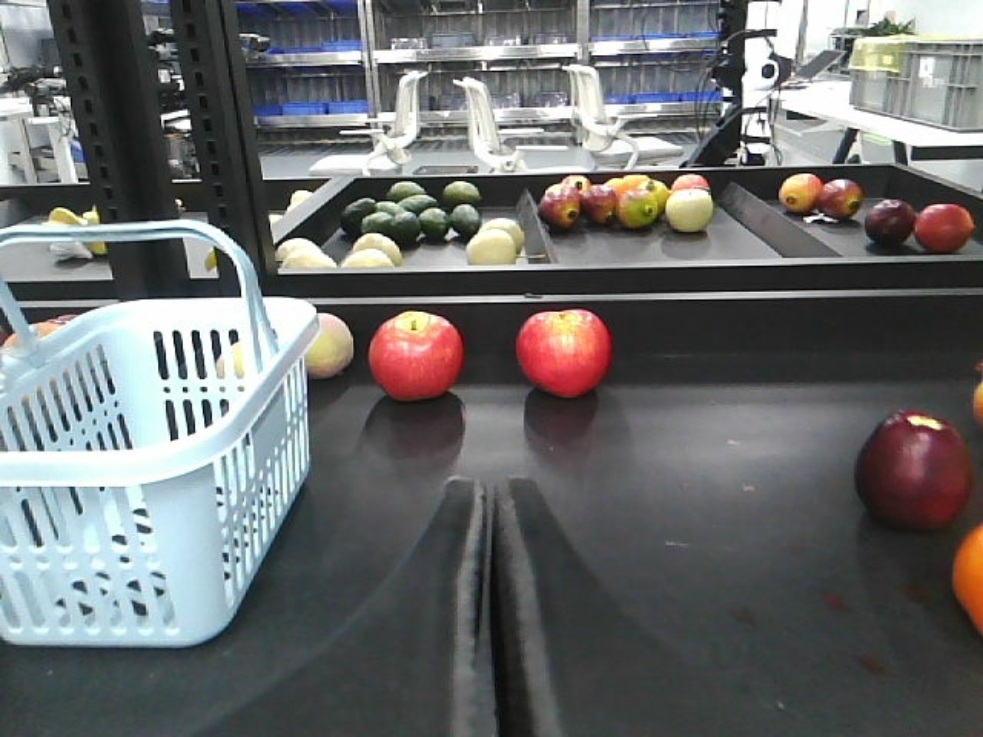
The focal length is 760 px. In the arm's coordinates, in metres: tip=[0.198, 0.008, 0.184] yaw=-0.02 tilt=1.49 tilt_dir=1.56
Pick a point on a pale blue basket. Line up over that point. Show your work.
Pale blue basket: pixel (140, 524)
Spot straight below the gripper: below the picture
Gap right in the picture ~ -0.197 m
Gap up in the picture ~ 0.255 m
Picture right, in the arm's axes = (cos(yaw), sin(yaw)) = (cos(-0.02), sin(-0.02)) = (1.000, -0.020)
Picture up, in the arm's axes = (-sin(yaw), cos(yaw)) = (0.020, 1.000)
Move = gap right * picture right + gap up * picture up = -0.197 * (1.000, -0.020) + 0.255 * (0.020, 1.000) = (-0.192, 0.259) m
Target = tip + move = (0.198, 0.008) + (-0.192, 0.259) = (0.006, 0.267) m
Distance to move = sqrt((-0.192)**2 + 0.259**2) = 0.322 m
Lined up before moving (within 0.02 m)? 0.322 >= 0.02, so no
